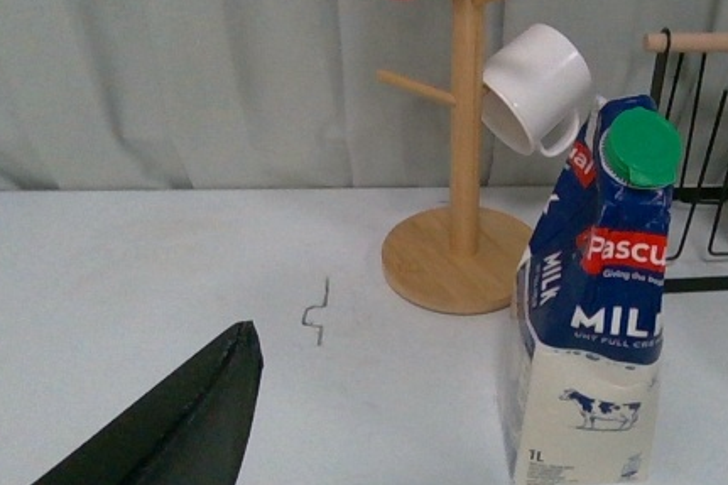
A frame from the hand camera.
(1) Is the cup at column 536, row 80 located on the left relative to the gripper in this image? Yes or no?
Solution: No
(2) Compute the depth of the cup at column 536, row 80 in camera coordinates. (in centimetres) Just the number.
Solution: 45.3
